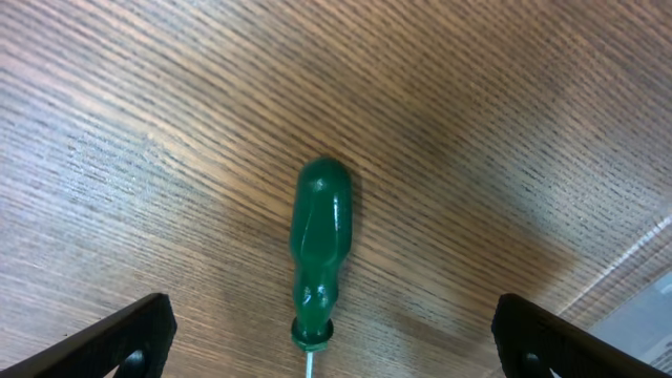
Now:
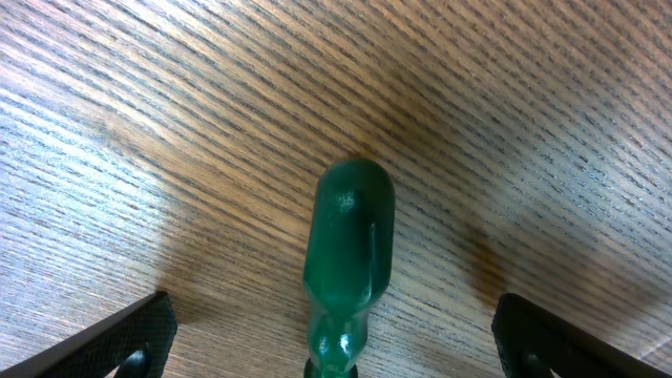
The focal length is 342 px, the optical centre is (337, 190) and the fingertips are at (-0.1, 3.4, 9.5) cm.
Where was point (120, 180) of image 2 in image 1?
[155, 175]
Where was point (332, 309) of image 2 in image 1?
[310, 265]
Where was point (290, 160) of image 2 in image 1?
[279, 159]
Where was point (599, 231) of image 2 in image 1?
[509, 212]
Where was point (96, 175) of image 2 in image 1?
[137, 172]
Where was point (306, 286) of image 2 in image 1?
[291, 250]
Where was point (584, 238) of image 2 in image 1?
[499, 218]
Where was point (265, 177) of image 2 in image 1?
[261, 173]
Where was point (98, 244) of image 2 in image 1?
[134, 225]
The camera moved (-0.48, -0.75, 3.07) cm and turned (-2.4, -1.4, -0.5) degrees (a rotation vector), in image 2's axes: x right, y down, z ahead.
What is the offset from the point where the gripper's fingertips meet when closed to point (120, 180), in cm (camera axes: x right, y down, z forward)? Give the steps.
Same point in image 1: (155, 175)
Lens distortion: small
Corrected for the turn = (155, 175) rotated by (2.4, 1.4, 0.5) degrees = (165, 159)
Disparity in x = 165 − 120 = 45 px
Pixels from centre = 165 − 337 = -172 px
Depth = (focal length × move right − pixels from centre × move ahead) ÷ disparity = (342 × (-0.48) − (-172) × 3.07) ÷ 45 = (-164.16 − (-528.04)) ÷ 45 = 363.88 ÷ 45 = 8.1 cm
Right of the camera = (x − centre x) × depth ÷ focal length = (120 − 337) × 8.1 ÷ 342 = -5.1 cm
Down from the camera = (y − centre y) × depth ÷ focal length = (180 − 190) × 8.1 ÷ 342 = -0.2 cm
From the fingertips = (right, down, depth) − fingertips = (-5.1, -0.2, 8.1) − (-0.1, 3.4, 9.5) = (-5.0, -3.6, -1.4) cm
If I closed now, would that point be between the fingertips? no
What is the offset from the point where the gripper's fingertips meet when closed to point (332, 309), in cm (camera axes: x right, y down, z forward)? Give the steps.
Same point in image 1: (310, 265)
Lens distortion: small
Corrected for the turn = (310, 265) rotated by (2.4, 1.4, 0.5) degrees = (318, 250)
Disparity in y = 250 − 309 = -59 px
Pixels from centre = 250 − 190 = 60 px
Depth = (focal length × move down − pixels from centre × move ahead) ÷ disparity = (342 × (-0.75) − 60 × 3.07) ÷ (-59) = (-256.5 − 184.2) ÷ (-59) = -440.7 ÷ (-59) = 7.5 cm
Right of the camera = (x − centre x) × depth ÷ focal length = (332 − 337) × 7.5 ÷ 342 = -0.1 cm
Down from the camera = (y − centre y) × depth ÷ focal length = (309 − 190) × 7.5 ÷ 342 = 2.6 cm
From the fingertips = (right, down, depth) − fingertips = (-0.1, 2.6, 7.5) − (-0.1, 3.4, 9.5) = (0.0, -0.8, -2.0) cm
If I closed now, would that point be between the fingertips? maybe
